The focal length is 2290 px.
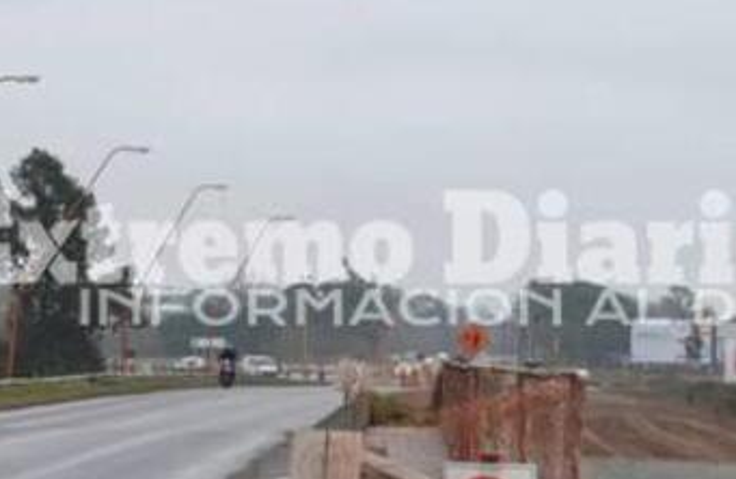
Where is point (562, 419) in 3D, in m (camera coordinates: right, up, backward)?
(2.26, -2.09, -26.52)

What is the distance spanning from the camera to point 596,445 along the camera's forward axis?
4739cm

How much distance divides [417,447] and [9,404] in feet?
109

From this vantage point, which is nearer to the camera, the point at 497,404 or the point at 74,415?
the point at 497,404

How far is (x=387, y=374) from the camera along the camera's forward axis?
60033 mm

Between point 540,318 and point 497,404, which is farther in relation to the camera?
point 540,318

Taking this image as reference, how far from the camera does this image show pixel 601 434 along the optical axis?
2089 inches

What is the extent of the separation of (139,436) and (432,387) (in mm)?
5469

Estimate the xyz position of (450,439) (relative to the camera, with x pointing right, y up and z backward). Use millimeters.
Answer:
(1073, -2610, -29866)

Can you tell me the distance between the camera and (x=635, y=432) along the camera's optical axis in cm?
5463

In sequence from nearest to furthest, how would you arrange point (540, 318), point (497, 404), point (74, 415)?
point (497, 404) < point (74, 415) < point (540, 318)

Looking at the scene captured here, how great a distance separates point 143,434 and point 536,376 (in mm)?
16582

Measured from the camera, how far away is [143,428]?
46.1 m

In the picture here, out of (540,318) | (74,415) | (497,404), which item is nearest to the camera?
(497,404)

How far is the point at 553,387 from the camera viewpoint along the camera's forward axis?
26.8 meters

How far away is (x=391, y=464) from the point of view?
1841 centimetres

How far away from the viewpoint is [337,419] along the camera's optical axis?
3754 cm

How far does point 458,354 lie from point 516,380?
29.2 ft

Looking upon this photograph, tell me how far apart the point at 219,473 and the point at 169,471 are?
875mm

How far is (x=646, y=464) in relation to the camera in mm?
35083

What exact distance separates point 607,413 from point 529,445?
1534 inches

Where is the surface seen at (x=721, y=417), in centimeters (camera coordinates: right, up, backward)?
(1217, -612, -7854)
